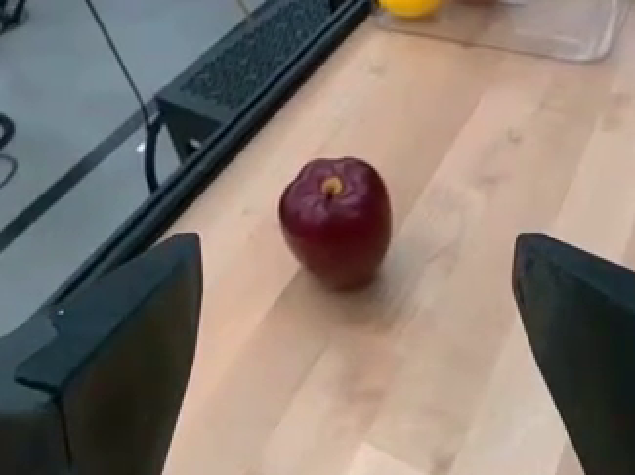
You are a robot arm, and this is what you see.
I need the approach-axis distance from the fingertips to the red apple at (337, 219). Measure in cm.

23.9 centimetres

